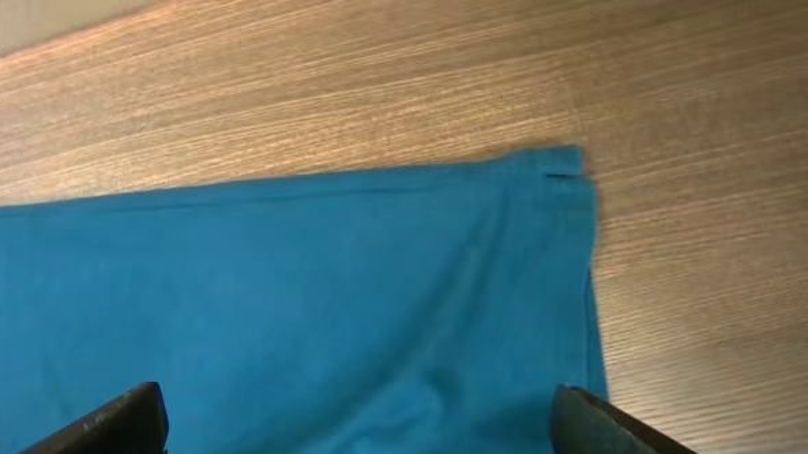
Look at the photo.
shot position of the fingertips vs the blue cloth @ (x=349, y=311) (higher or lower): Lower.
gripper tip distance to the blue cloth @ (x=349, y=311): 186 millimeters.
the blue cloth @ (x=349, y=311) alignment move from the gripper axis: Left: 13 millimeters; down: 84 millimeters.
